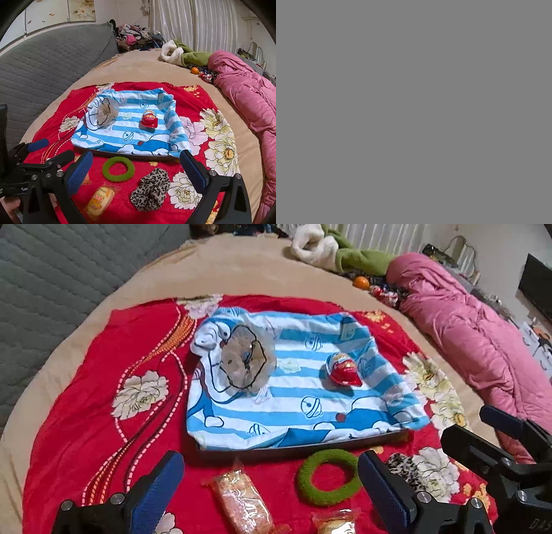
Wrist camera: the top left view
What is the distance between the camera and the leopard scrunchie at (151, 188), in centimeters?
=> Approximately 18.3 centimeters.
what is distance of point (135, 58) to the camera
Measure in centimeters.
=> Roughly 98.9 centimeters from the viewpoint.
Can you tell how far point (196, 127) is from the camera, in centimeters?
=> Roughly 31.6 centimeters from the viewpoint.
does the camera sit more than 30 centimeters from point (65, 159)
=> No.
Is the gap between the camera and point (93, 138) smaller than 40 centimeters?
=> Yes.
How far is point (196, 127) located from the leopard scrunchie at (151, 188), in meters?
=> The distance is about 0.246 meters.
